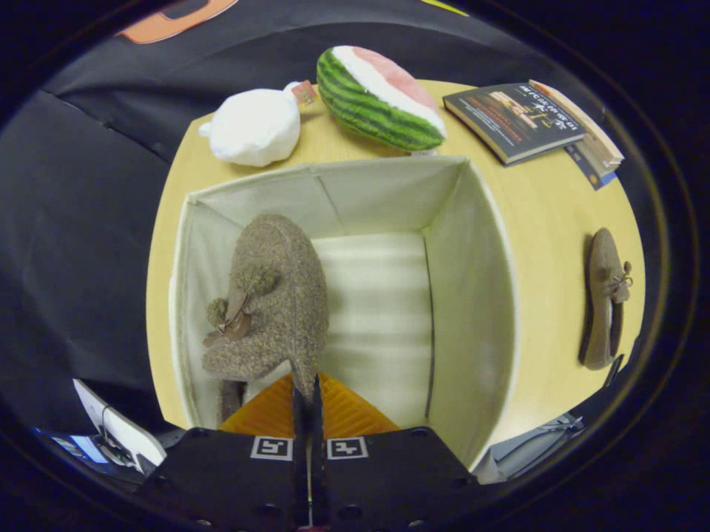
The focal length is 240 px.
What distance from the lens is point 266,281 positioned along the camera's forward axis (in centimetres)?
12.6

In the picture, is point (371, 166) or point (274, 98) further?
point (274, 98)

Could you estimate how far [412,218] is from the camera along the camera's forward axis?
224 millimetres

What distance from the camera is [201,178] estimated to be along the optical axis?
343 mm

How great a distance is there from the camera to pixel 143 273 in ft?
1.926

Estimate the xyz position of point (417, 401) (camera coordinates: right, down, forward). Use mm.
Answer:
(83, 182, 233)

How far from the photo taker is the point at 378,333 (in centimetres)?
25.4

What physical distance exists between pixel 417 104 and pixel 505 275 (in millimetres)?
247

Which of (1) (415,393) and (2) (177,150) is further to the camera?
(2) (177,150)

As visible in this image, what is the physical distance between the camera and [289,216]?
202mm

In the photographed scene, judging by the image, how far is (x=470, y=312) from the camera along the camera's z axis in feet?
0.517

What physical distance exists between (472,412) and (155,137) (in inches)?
39.21

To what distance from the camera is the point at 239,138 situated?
24.0cm

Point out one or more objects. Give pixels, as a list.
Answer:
- book (511,117)

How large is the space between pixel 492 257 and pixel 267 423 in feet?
0.483

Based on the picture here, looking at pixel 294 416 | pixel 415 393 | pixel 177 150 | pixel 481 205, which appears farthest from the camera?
pixel 177 150

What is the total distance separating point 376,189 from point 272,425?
6.77 inches

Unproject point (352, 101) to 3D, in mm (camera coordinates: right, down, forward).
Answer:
(9, -231, 225)
